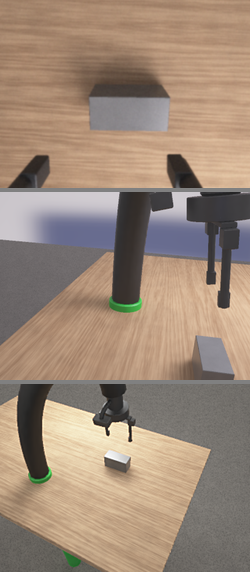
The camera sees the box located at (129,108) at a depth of 9.5 in.
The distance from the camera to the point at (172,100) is 11.7 in.
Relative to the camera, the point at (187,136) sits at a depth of 12.5 in.
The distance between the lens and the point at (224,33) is 10.4 in.
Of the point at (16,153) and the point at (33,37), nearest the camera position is the point at (33,37).
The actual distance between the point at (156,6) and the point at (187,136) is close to 8.1 in.
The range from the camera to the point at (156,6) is 9.9 in.
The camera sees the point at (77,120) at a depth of 12.1 in.
